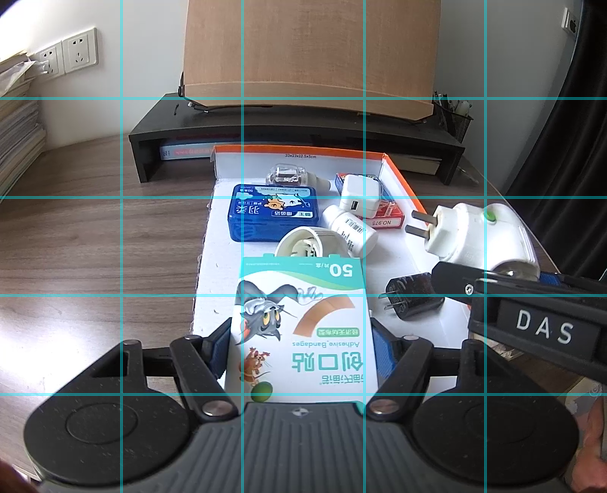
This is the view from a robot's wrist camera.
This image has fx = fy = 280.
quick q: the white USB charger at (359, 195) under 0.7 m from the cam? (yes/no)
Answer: Yes.
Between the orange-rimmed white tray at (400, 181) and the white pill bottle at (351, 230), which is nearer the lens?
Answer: The white pill bottle.
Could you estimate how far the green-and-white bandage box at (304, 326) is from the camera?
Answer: 0.128 m.
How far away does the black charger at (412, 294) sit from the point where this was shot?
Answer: 0.234 m.
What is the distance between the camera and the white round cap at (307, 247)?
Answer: 0.220 m.
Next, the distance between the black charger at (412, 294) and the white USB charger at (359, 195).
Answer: 0.114 m.
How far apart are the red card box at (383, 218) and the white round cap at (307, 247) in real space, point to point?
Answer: 0.130 m.
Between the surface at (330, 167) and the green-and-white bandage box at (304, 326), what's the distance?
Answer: 0.281 m.
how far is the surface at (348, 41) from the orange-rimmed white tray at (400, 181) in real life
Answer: 0.227 m.
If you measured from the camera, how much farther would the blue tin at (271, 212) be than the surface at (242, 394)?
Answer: 0.161 m.
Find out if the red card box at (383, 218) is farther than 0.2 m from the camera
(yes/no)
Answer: Yes.
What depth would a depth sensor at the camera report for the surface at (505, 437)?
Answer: 0.040 m.
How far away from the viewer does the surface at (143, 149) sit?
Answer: 0.316 m.
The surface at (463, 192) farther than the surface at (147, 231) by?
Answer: 0.138 m.
